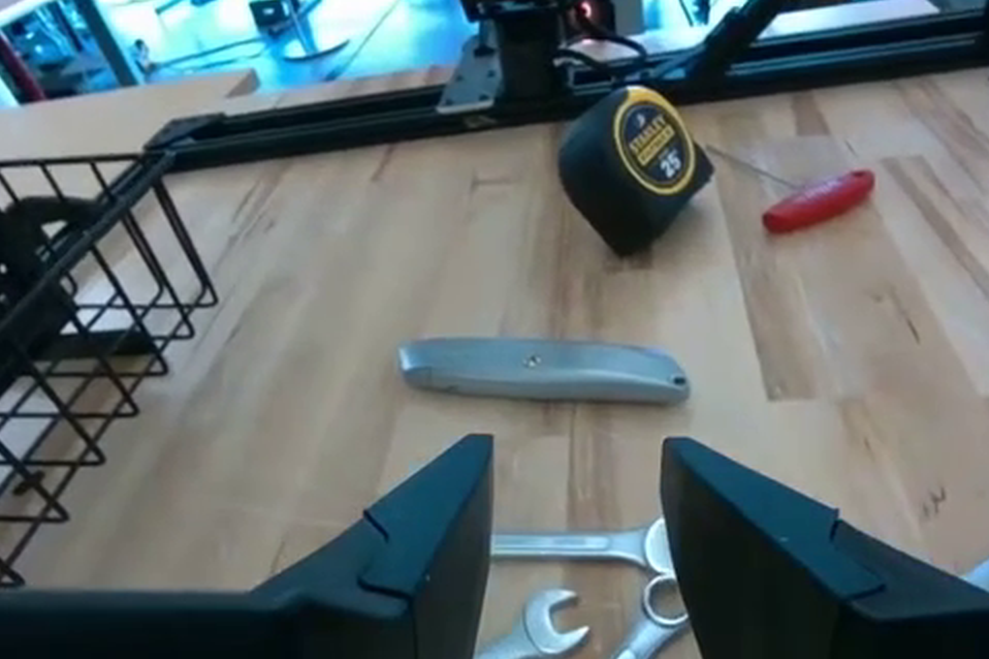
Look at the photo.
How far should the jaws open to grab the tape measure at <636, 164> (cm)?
Around 8.2 centimetres across.
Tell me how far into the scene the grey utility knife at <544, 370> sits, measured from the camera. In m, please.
Estimated at 0.326 metres.
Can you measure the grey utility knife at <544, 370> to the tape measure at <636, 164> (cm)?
I'd say 13.6 centimetres.
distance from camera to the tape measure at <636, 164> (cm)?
The tape measure at <636, 164> sits about 37.5 centimetres away.
